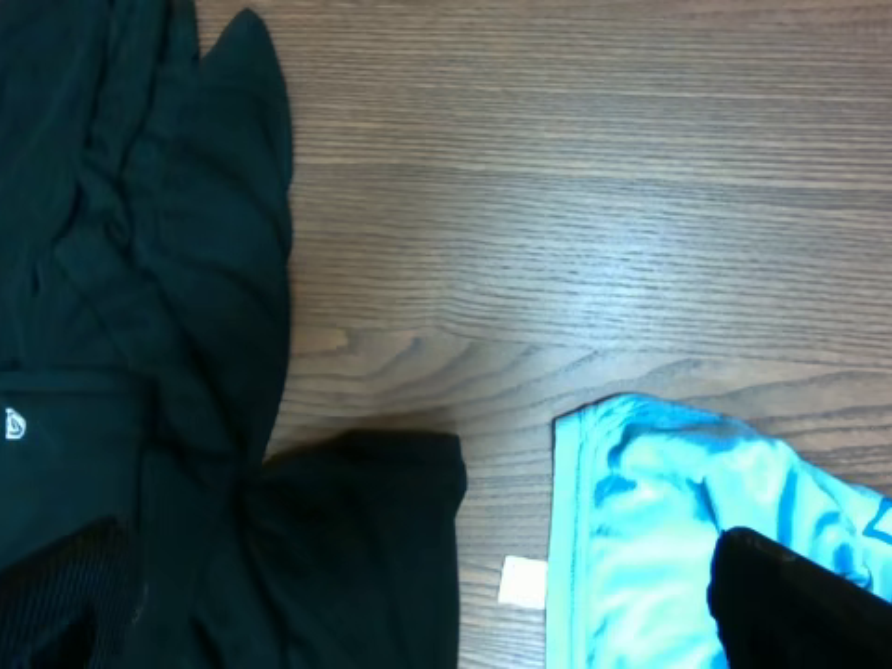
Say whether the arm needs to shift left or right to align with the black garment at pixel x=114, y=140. Left for the black garment at pixel x=114, y=140.
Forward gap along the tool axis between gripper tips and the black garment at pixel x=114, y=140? Around 245 mm to go.
